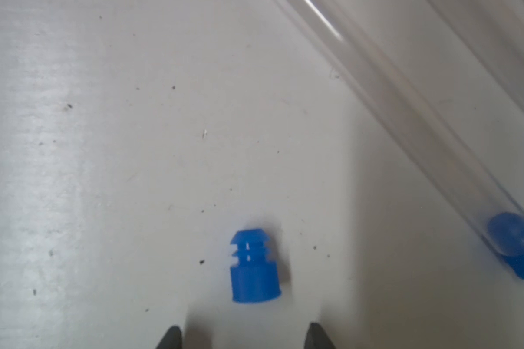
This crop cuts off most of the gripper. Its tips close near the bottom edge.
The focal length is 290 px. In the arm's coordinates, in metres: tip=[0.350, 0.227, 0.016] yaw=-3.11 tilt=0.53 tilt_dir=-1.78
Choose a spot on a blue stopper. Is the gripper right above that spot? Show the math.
Blue stopper: pixel (255, 286)
Spot straight below the gripper: (235, 330)
Offset right in the image ≈ 0.005 m
Offset up in the image ≈ 0.018 m
Image right, in the arm's axes = (cos(yaw), sin(yaw)) = (cos(-3.11), sin(-3.11)) = (-1.000, -0.032)
Image up, in the arm's axes = (-sin(yaw), cos(yaw)) = (0.032, -1.000)
Move = offset right × image right + offset up × image up = 0.005 × (-1.000, -0.032) + 0.018 × (0.032, -1.000) = (-0.004, -0.018) m
Target = tip + move = (0.350, 0.227) + (-0.004, -0.018) = (0.346, 0.209) m
Length of the move = √((-0.004)² + (-0.018)²) = 0.018 m
Lined up (within 0.02 m)? 0.018 < 0.02, so yes
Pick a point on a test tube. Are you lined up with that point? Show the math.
Test tube: pixel (438, 152)
Spot straight below the gripper: (235, 330)
Offset right in the image ≈ 0.080 m
Offset up in the image ≈ 0.062 m
Image right, in the arm's axes = (cos(yaw), sin(yaw)) = (cos(-3.11), sin(-3.11)) = (-1.000, -0.032)
Image up, in the arm's axes = (-sin(yaw), cos(yaw)) = (0.032, -1.000)
Move = offset right × image right + offset up × image up = 0.080 × (-1.000, -0.032) + 0.062 × (0.032, -1.000) = (-0.078, -0.065) m
Target = tip + move = (0.350, 0.227) + (-0.078, -0.065) = (0.272, 0.162) m
Length of the move = √((-0.078)² + (-0.065)²) = 0.102 m
Lined up (within 0.02 m)? 0.102 ≥ 0.02, so no
